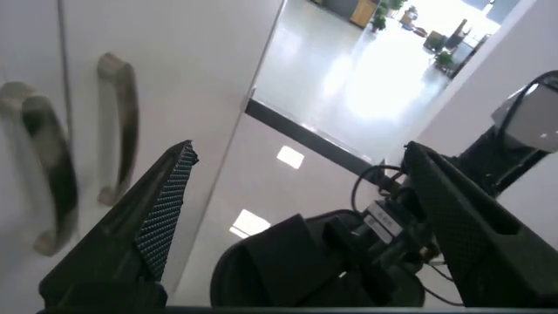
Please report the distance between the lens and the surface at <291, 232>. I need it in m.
0.334 metres.
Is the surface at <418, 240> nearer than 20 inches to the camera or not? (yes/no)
Yes.
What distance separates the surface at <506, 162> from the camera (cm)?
34.3 centimetres.
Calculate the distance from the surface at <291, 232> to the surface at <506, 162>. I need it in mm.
275 millimetres.
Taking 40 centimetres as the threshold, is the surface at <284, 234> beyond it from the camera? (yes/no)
No.
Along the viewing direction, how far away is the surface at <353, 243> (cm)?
32.2 centimetres.
